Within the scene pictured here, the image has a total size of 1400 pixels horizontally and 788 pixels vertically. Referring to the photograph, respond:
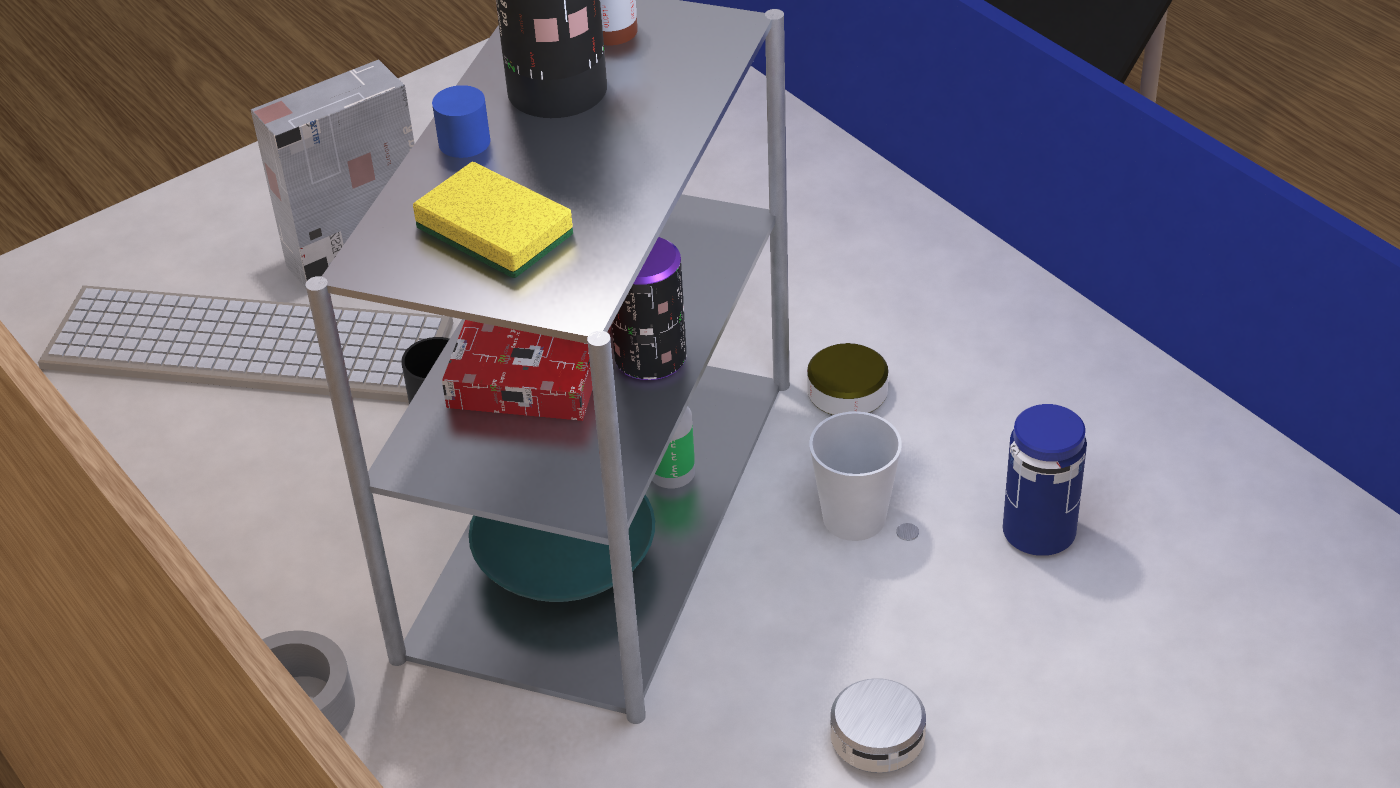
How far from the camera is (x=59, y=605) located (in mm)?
1755

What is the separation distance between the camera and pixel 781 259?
2110 mm

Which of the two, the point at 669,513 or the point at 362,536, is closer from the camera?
the point at 362,536

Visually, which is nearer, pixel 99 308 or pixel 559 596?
pixel 559 596

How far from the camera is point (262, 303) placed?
235.2cm

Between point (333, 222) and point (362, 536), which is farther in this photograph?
point (333, 222)

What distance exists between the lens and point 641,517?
2.059 m

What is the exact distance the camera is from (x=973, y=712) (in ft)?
6.279

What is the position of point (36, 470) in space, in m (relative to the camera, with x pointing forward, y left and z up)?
(1.535, 0.484, -0.056)

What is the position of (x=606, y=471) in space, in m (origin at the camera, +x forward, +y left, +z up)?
(1.696, 0.075, -0.062)

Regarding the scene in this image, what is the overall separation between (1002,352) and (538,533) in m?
0.549

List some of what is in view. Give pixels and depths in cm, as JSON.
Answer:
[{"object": "can", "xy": [878, 725], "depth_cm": 186.4}]

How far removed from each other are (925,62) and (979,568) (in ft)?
2.076

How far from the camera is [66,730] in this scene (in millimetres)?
2120

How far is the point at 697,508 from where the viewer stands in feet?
6.899

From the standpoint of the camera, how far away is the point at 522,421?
1875 mm

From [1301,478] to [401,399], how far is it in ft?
3.061

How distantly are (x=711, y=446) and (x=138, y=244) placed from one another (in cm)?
76.5
